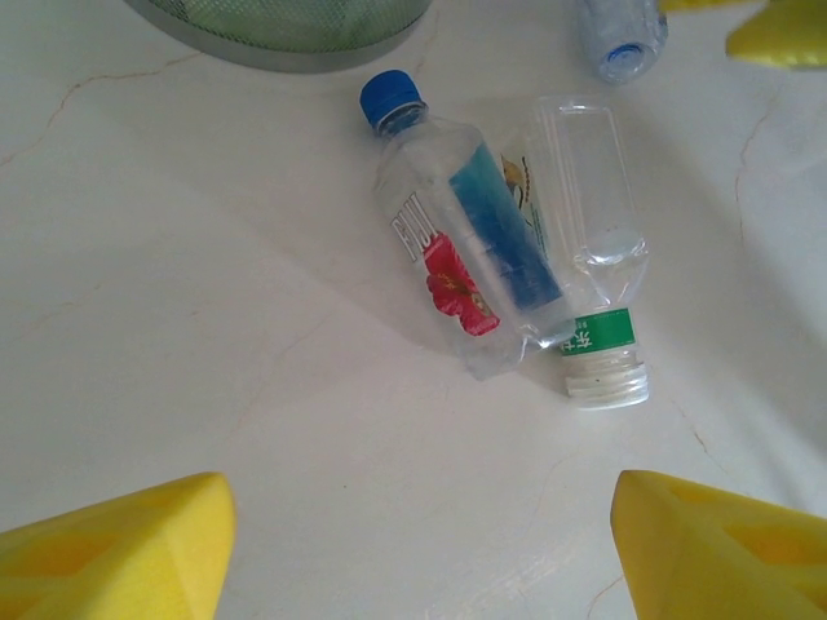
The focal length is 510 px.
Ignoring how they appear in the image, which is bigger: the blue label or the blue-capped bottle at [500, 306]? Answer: blue-capped bottle
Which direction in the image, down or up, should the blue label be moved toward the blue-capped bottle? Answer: down
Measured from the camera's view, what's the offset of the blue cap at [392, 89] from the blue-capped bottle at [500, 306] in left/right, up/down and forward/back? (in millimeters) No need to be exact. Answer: left by 50, up by 111, forward by 31
